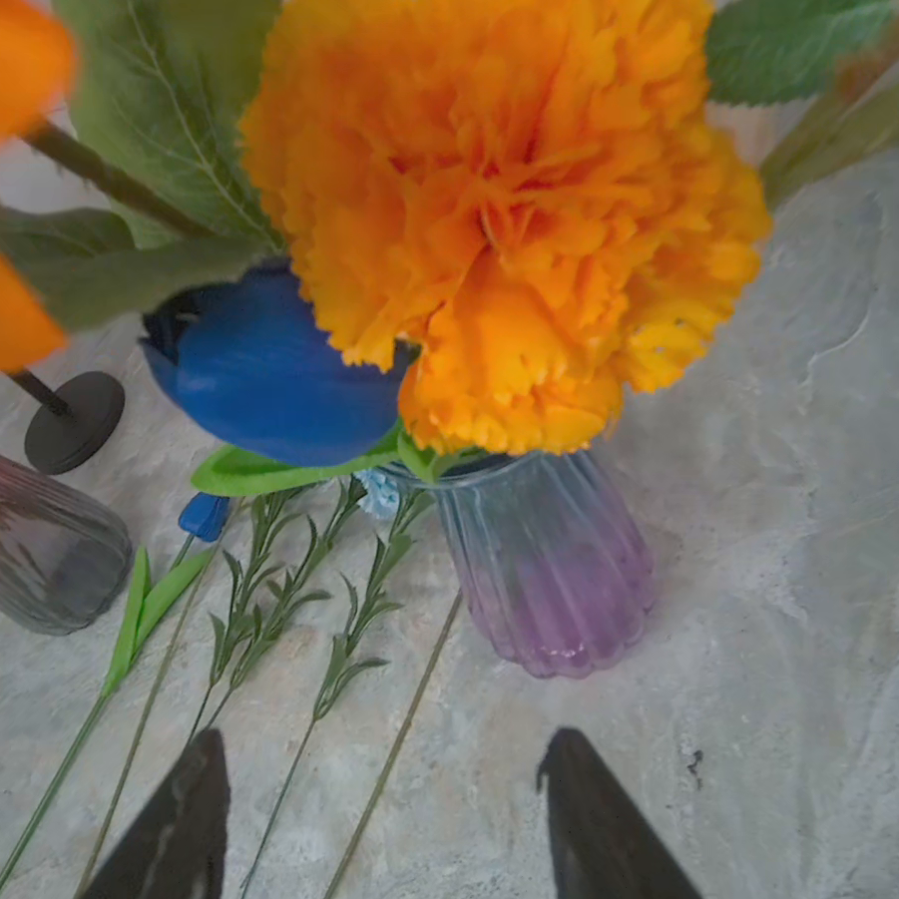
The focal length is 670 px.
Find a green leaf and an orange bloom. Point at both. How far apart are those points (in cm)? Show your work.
Green leaf: pixel (823, 33), depth ≈ 9.1 cm
Orange bloom: pixel (517, 208), depth ≈ 9.0 cm
Offset across the image ≈ 4.8 cm
Depth offset = 9.1 - 9.0 = 0.1 cm
Total distance = sqrt(offset across the image^2 + depth offset^2) = sqrt(4.8^2 + 0.1^2) = 4.8 cm
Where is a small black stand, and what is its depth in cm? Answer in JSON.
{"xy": [78, 416], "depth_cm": 69.6}
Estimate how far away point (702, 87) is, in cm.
8.7
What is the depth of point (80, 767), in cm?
46.9
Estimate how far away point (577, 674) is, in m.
0.373
